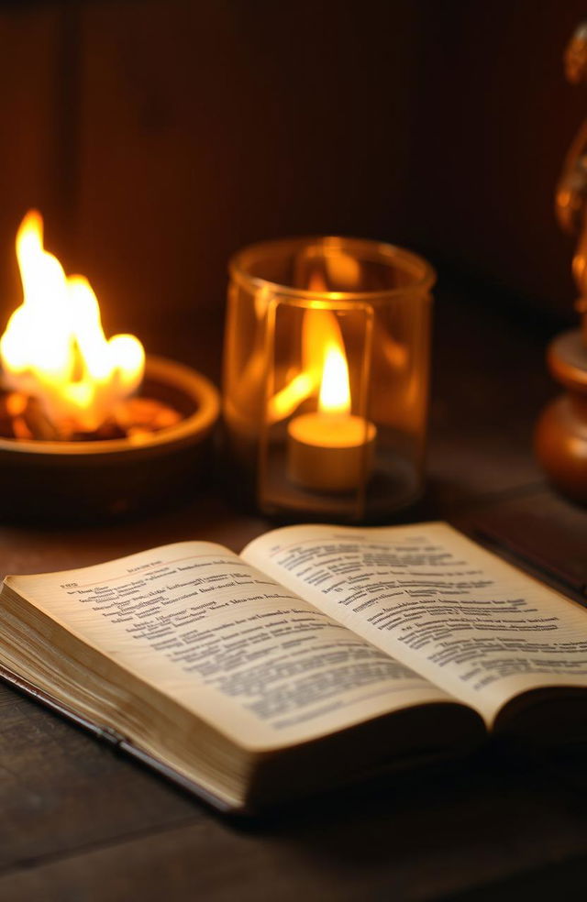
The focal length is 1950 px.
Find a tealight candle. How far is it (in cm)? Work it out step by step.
Pixel: (331, 435)
Opposite edges: (327, 490), (338, 347)
Apparent size = sqrt((338 - 327)**2 + (490 - 347)**2) = 143 px
Real size ~ 5.8 cm
Distance from the camera = focal length * real size / apparent size = 1950 * 5.8 / 143 = 79.1 cm
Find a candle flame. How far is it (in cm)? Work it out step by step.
Pixel: (335, 382)
Opposite edges: (334, 412), (335, 345)
Apparent size = sqrt((335 - 334)**2 + (412 - 345)**2) = 67 px
Real size ~ 2.8 cm
Distance from the camera = focal length * real size / apparent size = 1950 * 2.8 / 67 = 81.5 cm
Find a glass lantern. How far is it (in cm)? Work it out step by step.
Pixel: (327, 378)
Opposite edges: (327, 237), (333, 521)
Apparent size = sqrt((333 - 327)**2 + (521 - 237)**2) = 284 px
Real size ~ 11.8 cm
Distance from the camera = focal length * real size / apparent size = 1950 * 11.8 / 284 = 81.0 cm
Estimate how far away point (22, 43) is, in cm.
91.3
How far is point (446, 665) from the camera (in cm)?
65.5
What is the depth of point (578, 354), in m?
0.800
